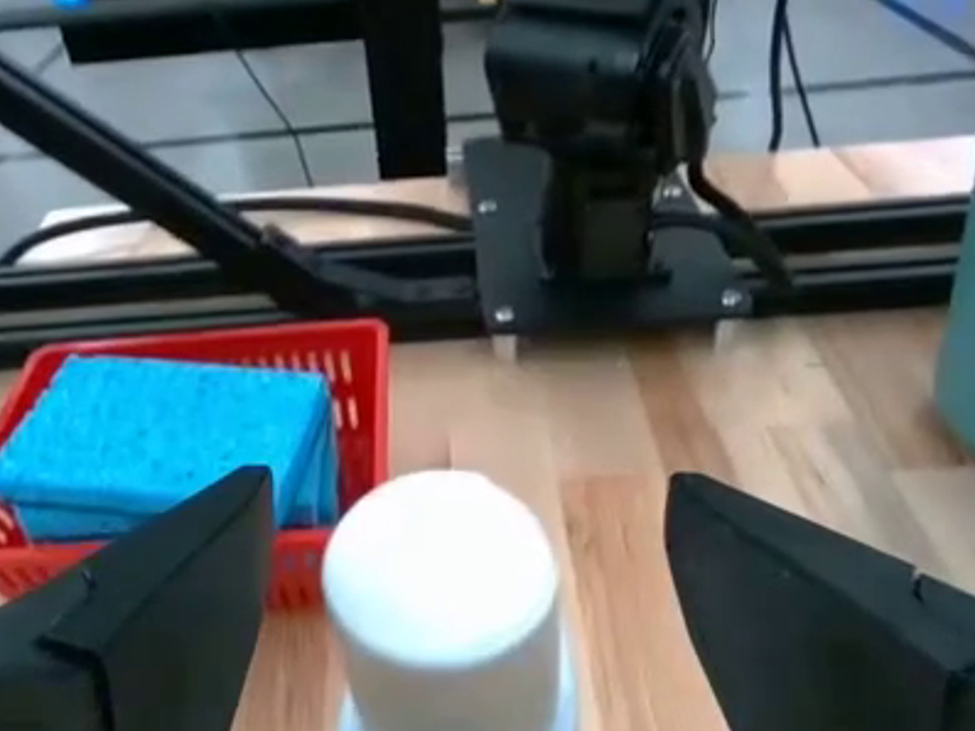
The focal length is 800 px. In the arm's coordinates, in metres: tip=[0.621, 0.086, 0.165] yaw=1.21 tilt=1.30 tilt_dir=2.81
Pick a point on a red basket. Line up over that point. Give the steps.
Red basket: at (337, 349)
Going straight down, the gripper lands: below the image
Gap right in the image ≈ -0.048 m
Gap up in the image ≈ 0.197 m
Image right, in the arm's axes = (cos(yaw), sin(yaw)) = (cos(1.21), sin(1.21)) = (0.353, 0.936)
Image up, in the arm's axes = (-sin(yaw), cos(yaw)) = (-0.936, 0.353)
Move = gap right × image right + gap up × image up = -0.048 × (0.353, 0.936) + 0.197 × (-0.936, 0.353) = (-0.201, 0.025) m
Target = tip + move = (0.621, 0.086) + (-0.201, 0.025) = (0.420, 0.111) m
Distance to move = √((-0.201)² + 0.025²) = 0.203 m
Lined up to begin with (within 0.02 m)? 0.203 ≥ 0.02, so no
